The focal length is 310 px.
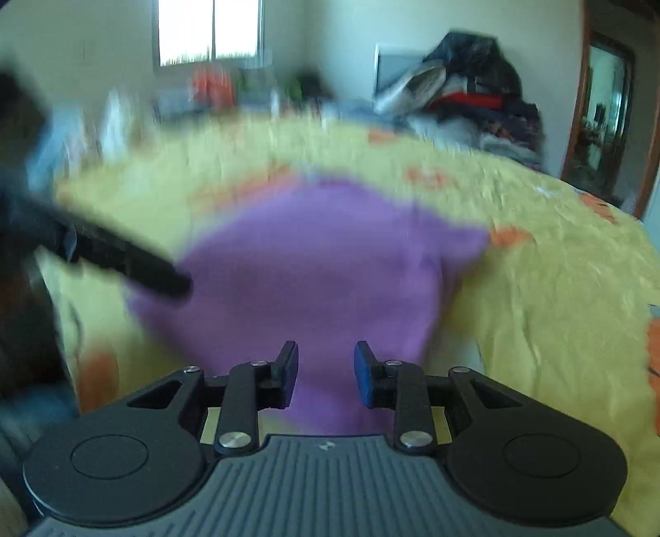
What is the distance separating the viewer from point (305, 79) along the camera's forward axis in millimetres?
2750

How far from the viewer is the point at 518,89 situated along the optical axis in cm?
164.2

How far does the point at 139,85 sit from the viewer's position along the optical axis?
1.688 meters

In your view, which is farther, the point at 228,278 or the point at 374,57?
the point at 374,57

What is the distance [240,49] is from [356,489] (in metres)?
3.128

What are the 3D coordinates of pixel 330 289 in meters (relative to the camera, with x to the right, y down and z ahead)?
(0.002, 0.008, 0.230)

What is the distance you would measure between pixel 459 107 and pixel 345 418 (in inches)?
85.84

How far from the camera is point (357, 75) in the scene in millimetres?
2559

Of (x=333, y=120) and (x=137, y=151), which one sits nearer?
(x=137, y=151)

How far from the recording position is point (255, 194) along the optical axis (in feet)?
1.401

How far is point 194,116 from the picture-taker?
3.506 feet

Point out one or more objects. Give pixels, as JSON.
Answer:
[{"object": "window", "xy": [210, 29]}]

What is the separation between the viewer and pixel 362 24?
2201mm

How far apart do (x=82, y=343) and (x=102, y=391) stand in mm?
59

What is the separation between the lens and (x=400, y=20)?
197.3 cm

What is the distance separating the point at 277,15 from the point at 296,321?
3382mm

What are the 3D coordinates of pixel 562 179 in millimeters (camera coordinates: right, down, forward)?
(1856, -785, 1837)

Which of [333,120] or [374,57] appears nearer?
[333,120]
